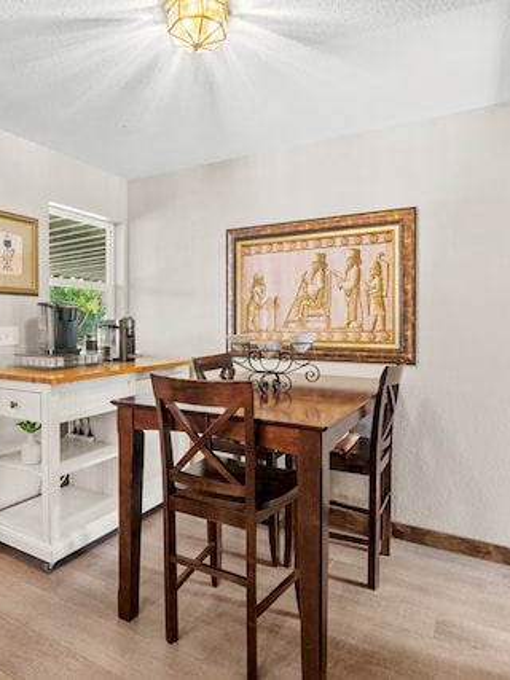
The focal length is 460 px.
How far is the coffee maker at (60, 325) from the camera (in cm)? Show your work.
Edges: (60, 302), (60, 356)
Real size ≈ 31.6 cm
Apparent size = 356 − 302 = 54 px
Depth = focal length × real size ÷ apparent size = 460 × 31.6 ÷ 54 = 269.2 cm
